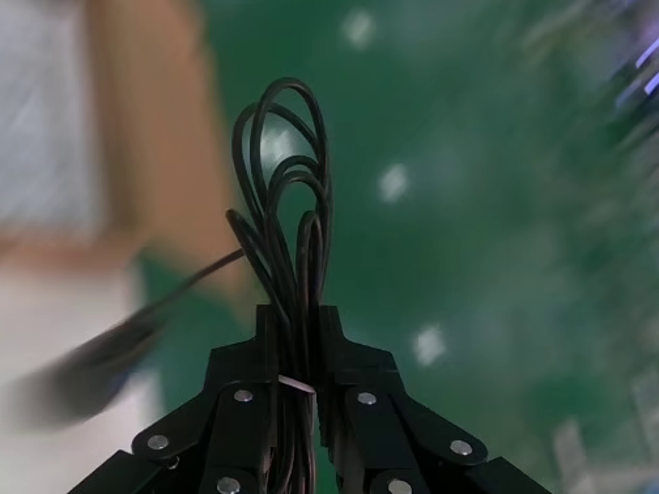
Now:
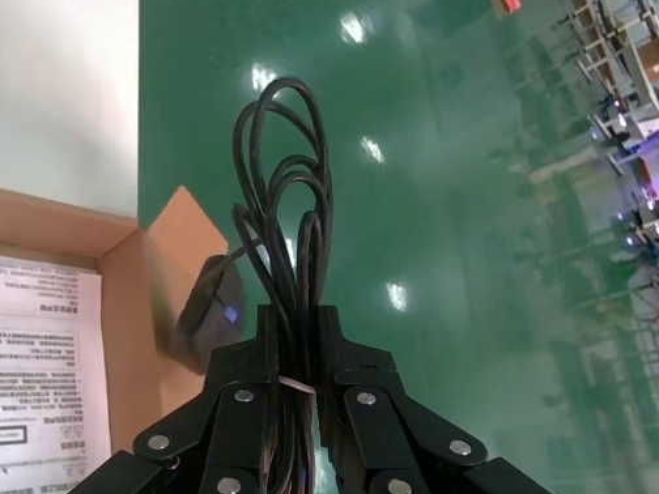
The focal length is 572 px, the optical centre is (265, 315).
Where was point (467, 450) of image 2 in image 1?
on the gripper
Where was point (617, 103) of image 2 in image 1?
out of view
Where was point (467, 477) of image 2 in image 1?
on the gripper
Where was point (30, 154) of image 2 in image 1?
out of view
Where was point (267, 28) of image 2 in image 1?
out of view
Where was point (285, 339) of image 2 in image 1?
on the gripper
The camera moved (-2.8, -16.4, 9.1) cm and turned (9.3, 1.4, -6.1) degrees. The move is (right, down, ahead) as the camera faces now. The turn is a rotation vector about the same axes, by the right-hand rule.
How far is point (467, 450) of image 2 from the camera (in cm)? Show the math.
Same point in image 1: it moves with the camera, so can't triangulate
Depth ≈ 9.8 cm
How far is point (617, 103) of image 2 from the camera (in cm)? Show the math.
Same point in image 1: out of view, so can't triangulate
Depth ≈ 457.9 cm
